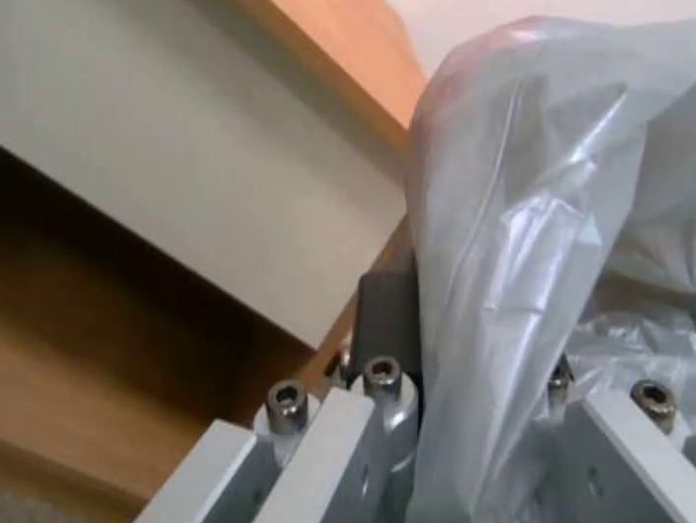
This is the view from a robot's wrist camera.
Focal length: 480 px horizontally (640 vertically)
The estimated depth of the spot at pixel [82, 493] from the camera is 0.45 metres.
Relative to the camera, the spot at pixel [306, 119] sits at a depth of 0.30 metres.
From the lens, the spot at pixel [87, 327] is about 0.53 metres away.
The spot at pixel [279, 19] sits 0.26 metres from the camera.
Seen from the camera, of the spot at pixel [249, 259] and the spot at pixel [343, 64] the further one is the spot at pixel [249, 259].
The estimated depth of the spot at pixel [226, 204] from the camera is 0.32 metres.
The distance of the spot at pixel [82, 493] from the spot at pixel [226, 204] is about 0.28 metres.
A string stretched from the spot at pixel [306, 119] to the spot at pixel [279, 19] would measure 0.05 metres.
